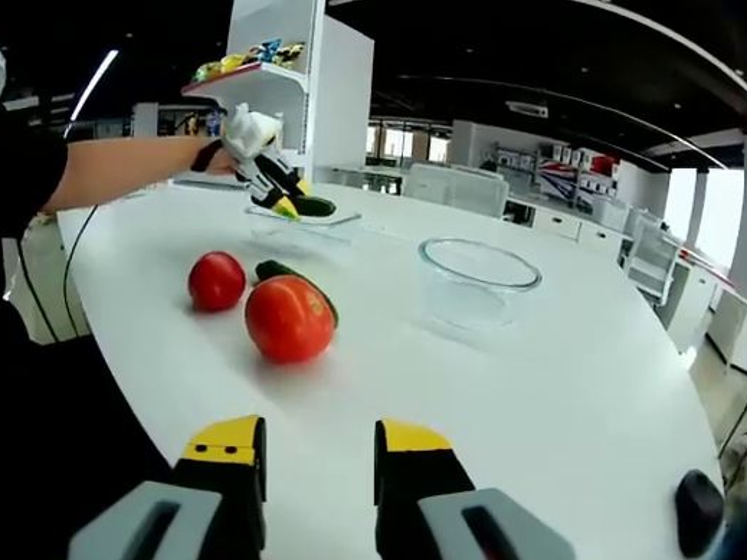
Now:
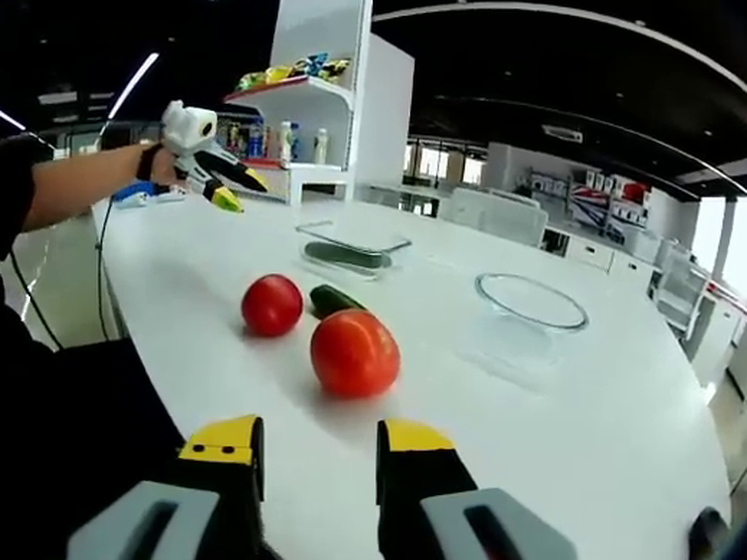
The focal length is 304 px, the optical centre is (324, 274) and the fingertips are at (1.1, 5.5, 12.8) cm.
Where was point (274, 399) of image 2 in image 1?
[217, 370]
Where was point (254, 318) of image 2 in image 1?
[199, 295]
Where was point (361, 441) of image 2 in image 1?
[300, 408]
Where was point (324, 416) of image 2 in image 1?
[265, 385]
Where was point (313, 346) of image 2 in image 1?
[246, 313]
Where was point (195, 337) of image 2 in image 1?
[146, 319]
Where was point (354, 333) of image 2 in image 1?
[283, 296]
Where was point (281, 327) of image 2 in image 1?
[225, 301]
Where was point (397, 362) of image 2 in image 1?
[331, 324]
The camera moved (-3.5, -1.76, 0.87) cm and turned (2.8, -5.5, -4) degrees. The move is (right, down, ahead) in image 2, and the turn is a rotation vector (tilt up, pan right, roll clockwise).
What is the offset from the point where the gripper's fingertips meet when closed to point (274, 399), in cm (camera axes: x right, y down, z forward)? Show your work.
Same point in image 1: (217, 370)
Lens distortion: too large to triangulate
Depth ~ 24.4 cm
Right of the camera ~ -4.3 cm
Down from the camera ~ 10.8 cm
Offset = (right, down, depth) - fingertips = (-4.3, 10.8, 24.4) - (1.1, 5.5, 12.8) = (-5.4, 5.3, 11.6) cm
Between the fingers? no
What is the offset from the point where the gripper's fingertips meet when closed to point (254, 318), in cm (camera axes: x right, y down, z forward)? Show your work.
Same point in image 1: (199, 295)
Lens distortion: too large to triangulate
Depth ~ 32.1 cm
Right of the camera ~ -7.6 cm
Down from the camera ~ 4.8 cm
Offset = (right, down, depth) - fingertips = (-7.6, 4.8, 32.1) - (1.1, 5.5, 12.8) = (-8.7, -0.7, 19.3) cm
Between the fingers? no
